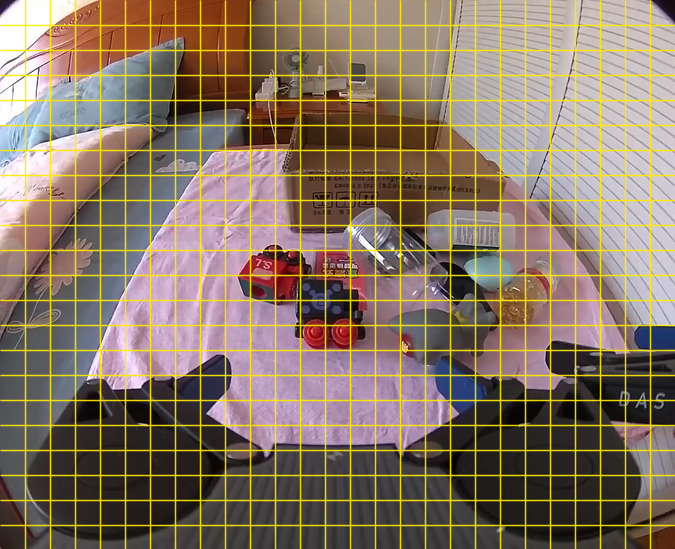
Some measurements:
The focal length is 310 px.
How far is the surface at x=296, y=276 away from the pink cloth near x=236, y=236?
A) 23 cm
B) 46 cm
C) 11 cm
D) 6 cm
C) 11 cm
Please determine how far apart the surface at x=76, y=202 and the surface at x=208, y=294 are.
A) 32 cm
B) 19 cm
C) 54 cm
C) 54 cm
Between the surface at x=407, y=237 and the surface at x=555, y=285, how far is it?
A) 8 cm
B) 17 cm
B) 17 cm
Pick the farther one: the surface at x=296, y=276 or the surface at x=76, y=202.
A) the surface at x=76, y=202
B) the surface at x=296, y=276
A) the surface at x=76, y=202
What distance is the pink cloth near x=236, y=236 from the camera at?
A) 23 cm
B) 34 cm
B) 34 cm
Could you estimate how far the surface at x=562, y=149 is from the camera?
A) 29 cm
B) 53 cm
B) 53 cm
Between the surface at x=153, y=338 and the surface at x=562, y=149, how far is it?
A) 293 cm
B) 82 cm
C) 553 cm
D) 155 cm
B) 82 cm
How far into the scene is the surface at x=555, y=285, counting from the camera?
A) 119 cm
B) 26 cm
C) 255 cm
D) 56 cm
B) 26 cm
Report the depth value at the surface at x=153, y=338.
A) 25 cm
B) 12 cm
A) 25 cm
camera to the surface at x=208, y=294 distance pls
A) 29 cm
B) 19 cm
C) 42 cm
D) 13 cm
A) 29 cm
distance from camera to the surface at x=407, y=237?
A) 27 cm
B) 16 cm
A) 27 cm
